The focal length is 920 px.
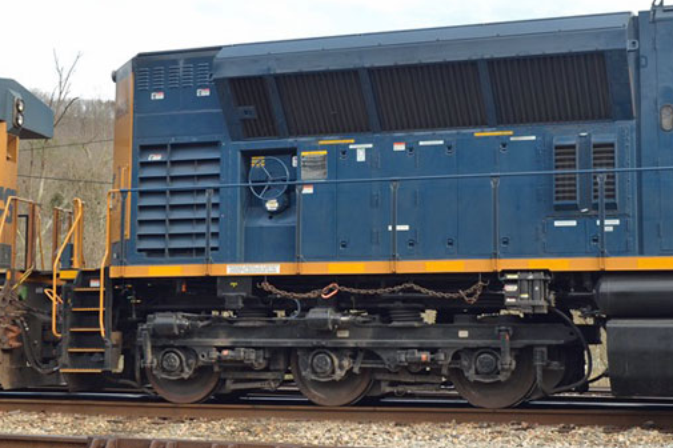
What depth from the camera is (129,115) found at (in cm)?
1103

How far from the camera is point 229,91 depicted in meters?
10.4

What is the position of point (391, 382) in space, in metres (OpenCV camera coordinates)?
(0.59, 1.71, 10.00)

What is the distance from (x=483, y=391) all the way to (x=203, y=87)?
4699 mm

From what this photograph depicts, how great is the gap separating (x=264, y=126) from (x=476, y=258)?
2875mm

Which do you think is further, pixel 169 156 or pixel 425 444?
pixel 169 156

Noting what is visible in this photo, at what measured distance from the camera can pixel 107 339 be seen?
10.2m

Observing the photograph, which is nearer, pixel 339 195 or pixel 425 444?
pixel 425 444

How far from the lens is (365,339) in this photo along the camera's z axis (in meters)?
9.57

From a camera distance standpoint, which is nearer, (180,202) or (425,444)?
(425,444)

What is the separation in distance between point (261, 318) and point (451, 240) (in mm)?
2249

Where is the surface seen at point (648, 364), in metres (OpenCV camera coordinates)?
(2.89, 1.30, 8.46)

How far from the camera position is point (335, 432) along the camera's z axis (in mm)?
8844

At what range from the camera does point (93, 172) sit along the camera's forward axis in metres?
36.7

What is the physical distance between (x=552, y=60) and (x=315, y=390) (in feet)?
14.0

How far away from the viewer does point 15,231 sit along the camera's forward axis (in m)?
12.1

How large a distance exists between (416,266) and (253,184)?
6.85 feet

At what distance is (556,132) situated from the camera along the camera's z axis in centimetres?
942

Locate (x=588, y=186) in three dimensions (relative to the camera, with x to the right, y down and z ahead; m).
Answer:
(2.54, -0.38, 9.16)

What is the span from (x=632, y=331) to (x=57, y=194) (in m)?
25.9

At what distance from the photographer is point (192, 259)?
33.9ft
